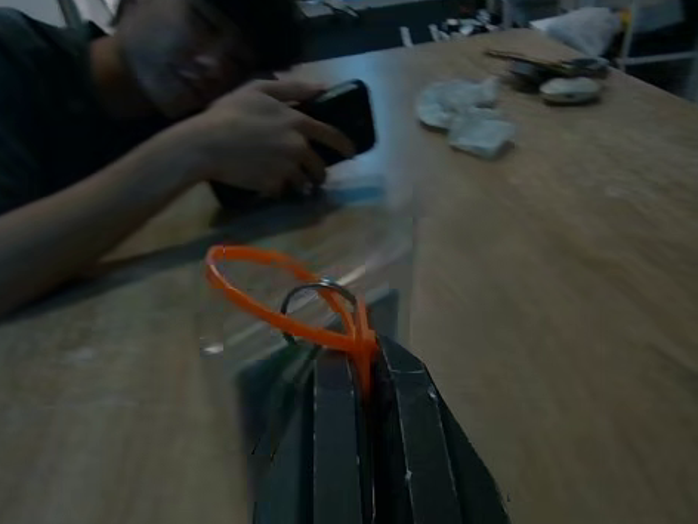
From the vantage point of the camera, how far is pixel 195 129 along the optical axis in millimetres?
488

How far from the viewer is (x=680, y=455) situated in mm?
273

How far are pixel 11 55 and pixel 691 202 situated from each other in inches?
24.04

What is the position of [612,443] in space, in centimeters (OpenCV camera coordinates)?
(12.4, 8.6, 28.4)

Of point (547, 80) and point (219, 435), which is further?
point (547, 80)

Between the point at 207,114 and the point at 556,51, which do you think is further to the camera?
the point at 556,51

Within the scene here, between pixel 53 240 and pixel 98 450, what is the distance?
0.659ft

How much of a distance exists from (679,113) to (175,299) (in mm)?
527

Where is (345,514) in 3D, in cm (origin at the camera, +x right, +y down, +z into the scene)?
(0.0, 2.8, 6.5)

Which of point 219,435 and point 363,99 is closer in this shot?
point 219,435

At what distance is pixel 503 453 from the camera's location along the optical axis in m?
0.286

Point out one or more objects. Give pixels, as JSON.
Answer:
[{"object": "small metal ring", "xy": [321, 293]}]

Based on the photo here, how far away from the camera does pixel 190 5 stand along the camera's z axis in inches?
25.30

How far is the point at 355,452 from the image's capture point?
73 millimetres

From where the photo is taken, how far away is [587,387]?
12.46 inches

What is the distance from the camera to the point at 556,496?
0.262 meters

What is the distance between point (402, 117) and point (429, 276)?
0.349 m

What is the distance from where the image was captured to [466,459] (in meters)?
0.075
